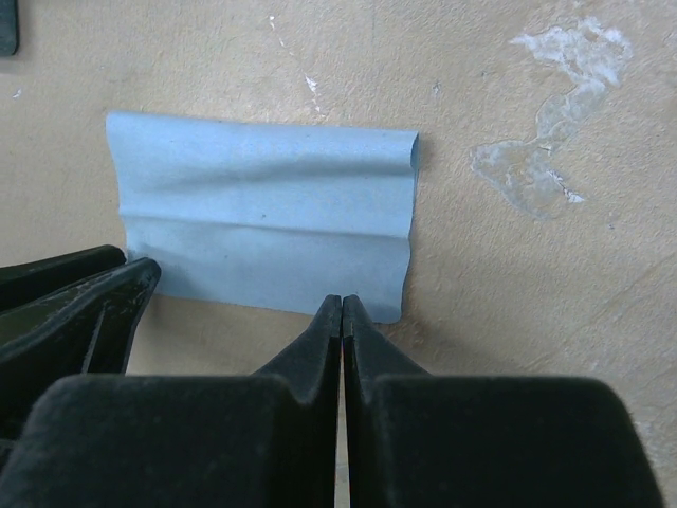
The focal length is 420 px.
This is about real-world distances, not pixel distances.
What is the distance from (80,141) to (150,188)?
0.151 feet

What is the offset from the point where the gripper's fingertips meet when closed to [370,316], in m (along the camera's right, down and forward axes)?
(0.011, 0.007, 0.016)

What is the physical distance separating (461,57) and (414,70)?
16 mm

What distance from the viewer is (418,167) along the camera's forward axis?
147 millimetres

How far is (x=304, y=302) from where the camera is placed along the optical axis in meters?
0.175

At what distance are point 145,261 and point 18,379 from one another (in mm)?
66

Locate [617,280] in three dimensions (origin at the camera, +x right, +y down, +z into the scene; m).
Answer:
(0.089, 0.007, 0.135)

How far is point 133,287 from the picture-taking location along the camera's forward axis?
17.0cm

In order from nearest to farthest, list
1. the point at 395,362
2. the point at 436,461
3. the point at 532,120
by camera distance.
the point at 436,461, the point at 395,362, the point at 532,120

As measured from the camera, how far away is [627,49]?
0.121 meters

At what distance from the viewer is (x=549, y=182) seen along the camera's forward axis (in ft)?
0.443

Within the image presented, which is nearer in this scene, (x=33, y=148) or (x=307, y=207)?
(x=307, y=207)

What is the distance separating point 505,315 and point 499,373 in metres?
0.023

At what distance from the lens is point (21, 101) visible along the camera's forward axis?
20.0 centimetres

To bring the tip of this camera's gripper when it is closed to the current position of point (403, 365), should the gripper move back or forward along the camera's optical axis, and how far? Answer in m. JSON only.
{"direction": "back", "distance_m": 0.064}

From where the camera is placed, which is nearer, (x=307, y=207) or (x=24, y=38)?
(x=307, y=207)

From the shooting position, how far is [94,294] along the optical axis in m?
0.148

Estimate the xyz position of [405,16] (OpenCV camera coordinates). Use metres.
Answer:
(0.020, -0.081, 0.138)

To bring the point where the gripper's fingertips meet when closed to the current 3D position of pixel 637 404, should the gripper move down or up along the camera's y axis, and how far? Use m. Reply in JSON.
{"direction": "down", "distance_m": 0.034}

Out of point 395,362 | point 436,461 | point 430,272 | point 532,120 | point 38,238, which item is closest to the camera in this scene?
point 436,461

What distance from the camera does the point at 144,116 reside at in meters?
0.177

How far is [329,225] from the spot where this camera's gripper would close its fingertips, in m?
0.032

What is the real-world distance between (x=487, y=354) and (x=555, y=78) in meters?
0.096

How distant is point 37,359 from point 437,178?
144 millimetres

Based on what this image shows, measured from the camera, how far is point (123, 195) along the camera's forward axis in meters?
0.192

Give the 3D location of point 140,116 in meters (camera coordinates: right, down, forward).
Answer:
(-0.088, -0.061, 0.177)

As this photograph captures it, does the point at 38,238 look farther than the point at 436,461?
Yes
